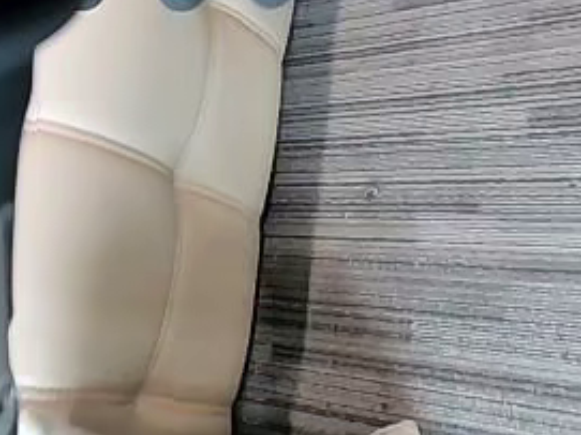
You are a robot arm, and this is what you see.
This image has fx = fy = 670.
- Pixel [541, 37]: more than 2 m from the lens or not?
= no
